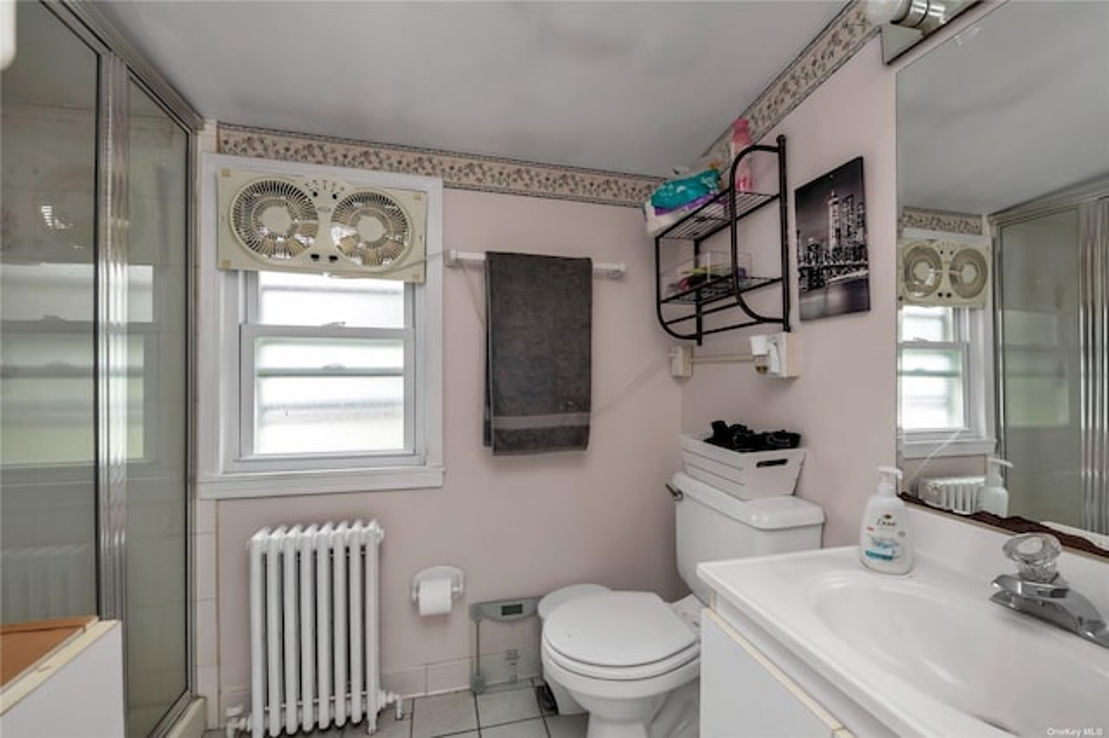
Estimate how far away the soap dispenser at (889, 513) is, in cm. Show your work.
Edge pixels: (886, 466), (886, 573)
True size ~ 22.5 cm
Size in the image = 573 - 466 = 107 px
Focal length ~ 430 px
Distance from the camera = focal length * true size / size in the image = 430 * 22.5 / 107 = 90.4 cm
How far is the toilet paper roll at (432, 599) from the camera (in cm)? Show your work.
Edge pixels: (435, 579), (435, 616)
True size ~ 13.3 cm
Size in the image = 616 - 579 = 37 px
Distance from the camera = focal length * true size / size in the image = 430 * 13.3 / 37 = 154.6 cm
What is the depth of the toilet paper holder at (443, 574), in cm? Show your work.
Edge pixels: (411, 585), (466, 580)
True size ~ 21.1 cm
Size in the image = sqrt((466 - 411)**2 + (585 - 580)**2) = 55 px
Distance from the camera = focal length * true size / size in the image = 430 * 21.1 / 55 = 165.0 cm
